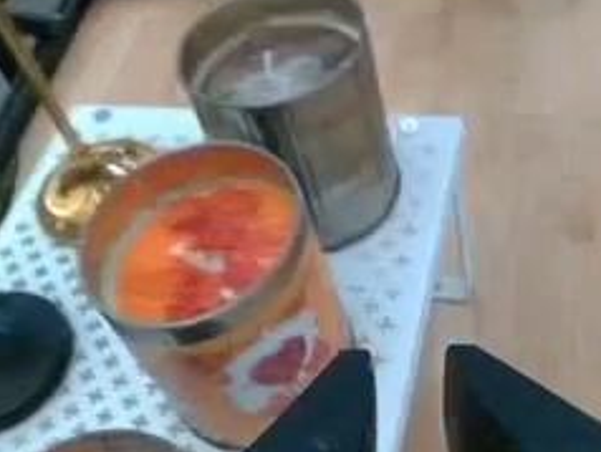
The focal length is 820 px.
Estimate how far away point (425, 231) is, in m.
0.351
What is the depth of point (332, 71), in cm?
30.0
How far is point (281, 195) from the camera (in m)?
0.268
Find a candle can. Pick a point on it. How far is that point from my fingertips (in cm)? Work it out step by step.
Where the fingertips would meet: pixel (400, 374), depth ≈ 11.0 cm
Candle can: pixel (208, 284), depth ≈ 26.0 cm
Forward = object depth - fingertip depth = 26.0 - 11.0 = 15.0 cm
Right of the fingertips ≈ -4.7 cm
Down from the fingertips ≈ -0.3 cm
Distance = sqrt(forward^2 + right^2 + down^2) = sqrt(15.0^2 + (-4.7)^2 + (-0.3)^2) = 15.7 cm
